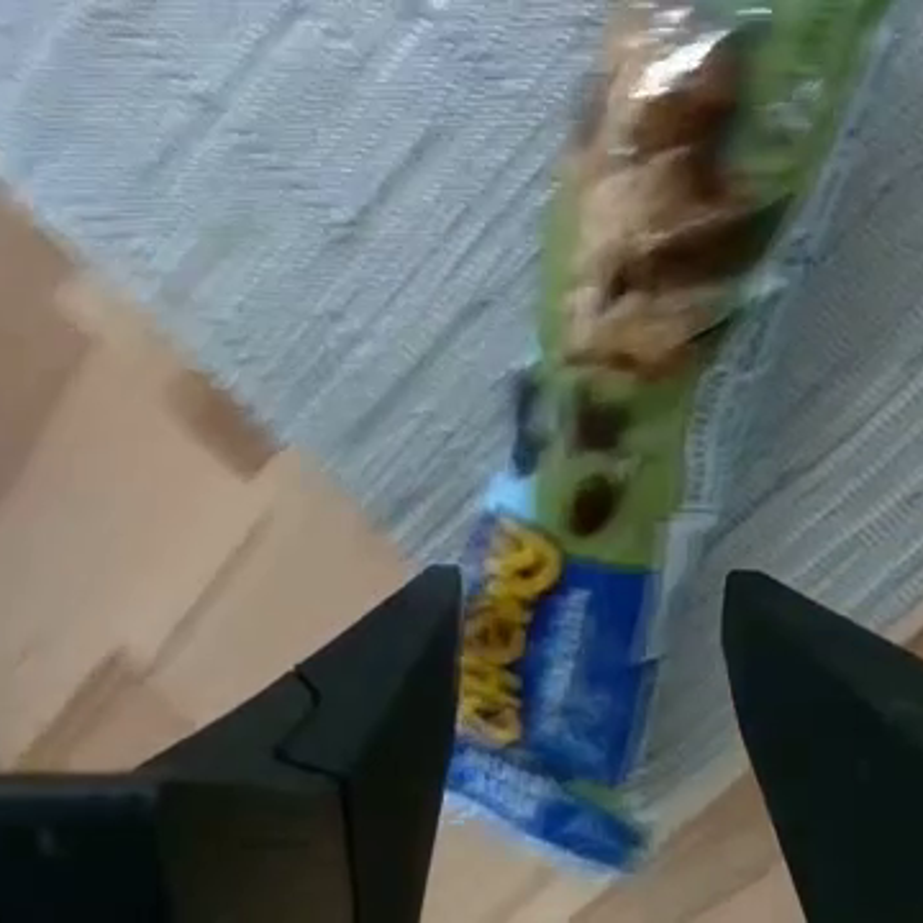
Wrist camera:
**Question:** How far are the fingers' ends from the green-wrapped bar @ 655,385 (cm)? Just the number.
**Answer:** 3.1

